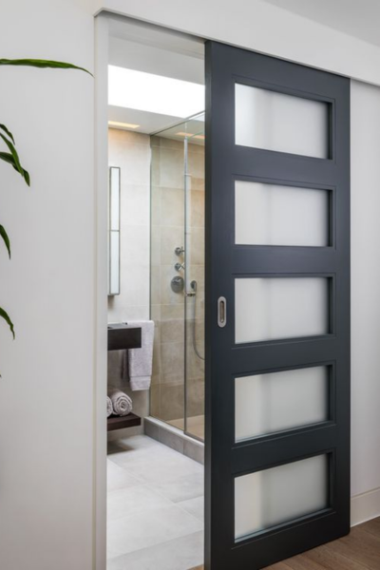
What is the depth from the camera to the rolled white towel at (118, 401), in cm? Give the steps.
Edges: (120, 390), (120, 416)
True size across the view ≈ 19.0 cm
Apparent size = 416 - 390 = 26 px
Focal length ≈ 540 px
Depth = focal length · true size / apparent size = 540 · 19.0 / 26 = 394.6 cm
